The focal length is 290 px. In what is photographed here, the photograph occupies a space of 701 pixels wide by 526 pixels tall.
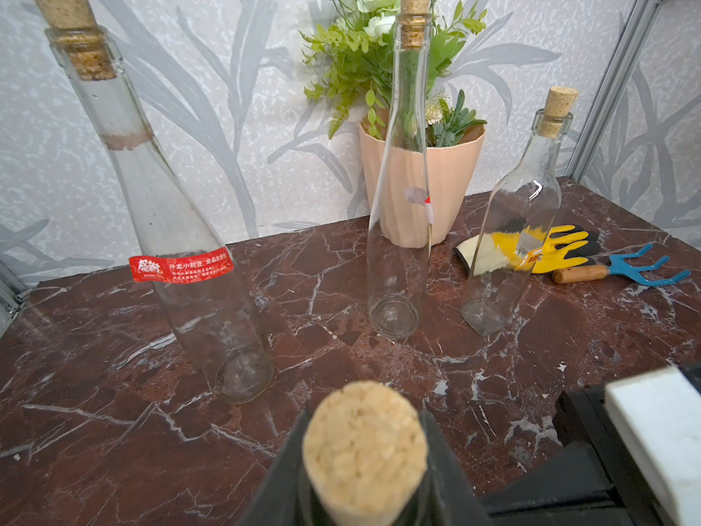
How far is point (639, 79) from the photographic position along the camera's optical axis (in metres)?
0.586

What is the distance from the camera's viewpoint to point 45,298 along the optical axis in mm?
490

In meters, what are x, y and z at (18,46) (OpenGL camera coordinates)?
(-0.399, 0.244, -0.377)

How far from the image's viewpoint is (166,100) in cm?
44.7

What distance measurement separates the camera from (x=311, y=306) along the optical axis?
1.469ft

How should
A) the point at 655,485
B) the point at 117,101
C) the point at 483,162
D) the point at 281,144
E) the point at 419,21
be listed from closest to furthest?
the point at 655,485
the point at 117,101
the point at 419,21
the point at 281,144
the point at 483,162

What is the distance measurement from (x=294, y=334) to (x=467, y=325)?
0.243 meters

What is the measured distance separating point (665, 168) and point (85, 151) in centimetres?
105.2

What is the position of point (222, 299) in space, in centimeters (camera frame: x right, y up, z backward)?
(-11.1, -3.0, -26.6)

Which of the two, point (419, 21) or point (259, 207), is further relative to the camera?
point (259, 207)

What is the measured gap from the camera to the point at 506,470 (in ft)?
0.921

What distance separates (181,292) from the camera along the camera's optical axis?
24.3cm

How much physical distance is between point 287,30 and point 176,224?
0.366 m

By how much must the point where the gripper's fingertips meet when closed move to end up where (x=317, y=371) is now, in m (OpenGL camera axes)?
(-0.046, -0.076, -0.276)

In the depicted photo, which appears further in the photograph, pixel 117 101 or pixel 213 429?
pixel 213 429

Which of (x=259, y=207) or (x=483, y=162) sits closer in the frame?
(x=259, y=207)

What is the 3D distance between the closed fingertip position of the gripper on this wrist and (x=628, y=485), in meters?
0.125

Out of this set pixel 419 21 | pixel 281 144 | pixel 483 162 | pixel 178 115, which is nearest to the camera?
pixel 419 21

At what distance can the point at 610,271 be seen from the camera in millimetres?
454

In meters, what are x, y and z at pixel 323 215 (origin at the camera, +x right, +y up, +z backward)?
(-0.054, 0.093, -0.624)

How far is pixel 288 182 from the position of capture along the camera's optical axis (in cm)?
56.6

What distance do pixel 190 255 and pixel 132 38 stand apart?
356 millimetres

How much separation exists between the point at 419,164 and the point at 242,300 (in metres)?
0.206

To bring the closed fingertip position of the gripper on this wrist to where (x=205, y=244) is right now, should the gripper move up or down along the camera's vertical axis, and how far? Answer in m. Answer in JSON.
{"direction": "up", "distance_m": 0.064}

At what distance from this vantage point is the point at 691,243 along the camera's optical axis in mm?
559

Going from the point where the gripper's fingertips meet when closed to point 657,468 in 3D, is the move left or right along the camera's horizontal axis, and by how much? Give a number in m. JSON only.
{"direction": "right", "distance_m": 0.079}

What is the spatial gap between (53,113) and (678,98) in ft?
3.450
